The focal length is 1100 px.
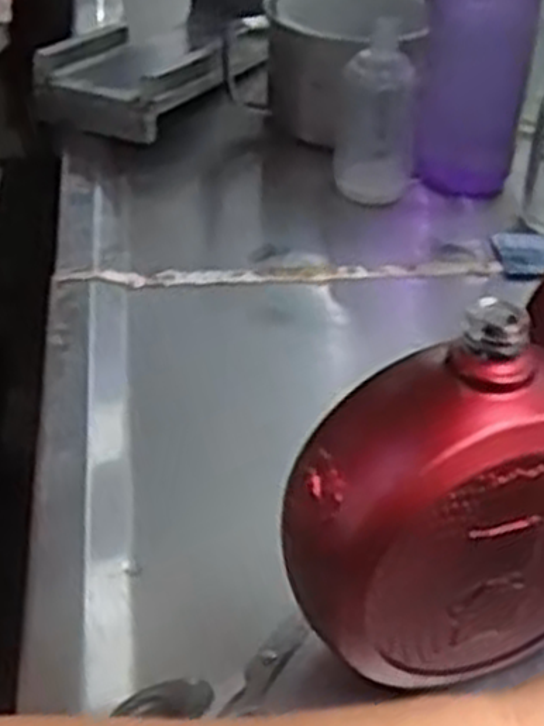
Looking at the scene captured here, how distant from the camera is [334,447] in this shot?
39.3 centimetres

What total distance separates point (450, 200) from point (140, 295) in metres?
0.240

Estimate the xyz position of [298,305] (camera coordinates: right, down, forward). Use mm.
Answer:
(16, -35, 669)

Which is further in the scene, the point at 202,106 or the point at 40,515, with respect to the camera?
the point at 202,106

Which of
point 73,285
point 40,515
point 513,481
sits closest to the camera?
point 513,481

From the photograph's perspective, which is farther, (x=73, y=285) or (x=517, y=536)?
(x=73, y=285)

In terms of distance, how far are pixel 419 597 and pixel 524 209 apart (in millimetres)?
424

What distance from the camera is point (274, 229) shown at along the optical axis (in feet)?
2.397

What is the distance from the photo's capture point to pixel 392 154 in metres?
0.783

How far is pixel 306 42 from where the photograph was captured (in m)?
0.834

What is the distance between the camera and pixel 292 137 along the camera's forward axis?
84.2 centimetres

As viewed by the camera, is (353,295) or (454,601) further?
(353,295)

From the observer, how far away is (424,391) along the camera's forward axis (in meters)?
0.386

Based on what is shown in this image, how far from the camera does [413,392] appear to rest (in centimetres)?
38.9

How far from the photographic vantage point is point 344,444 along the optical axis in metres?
0.392

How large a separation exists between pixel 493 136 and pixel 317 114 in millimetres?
142

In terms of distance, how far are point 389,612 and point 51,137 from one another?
1.764 feet

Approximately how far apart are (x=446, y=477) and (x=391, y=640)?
80 mm

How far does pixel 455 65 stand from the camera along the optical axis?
0.732 m

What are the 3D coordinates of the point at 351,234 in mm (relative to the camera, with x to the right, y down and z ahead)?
(55, -89, 756)

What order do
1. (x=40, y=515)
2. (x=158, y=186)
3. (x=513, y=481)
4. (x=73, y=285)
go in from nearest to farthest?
(x=513, y=481) → (x=40, y=515) → (x=73, y=285) → (x=158, y=186)

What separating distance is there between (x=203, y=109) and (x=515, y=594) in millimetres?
559

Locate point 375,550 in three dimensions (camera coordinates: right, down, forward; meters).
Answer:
(0.036, 0.064, 0.378)
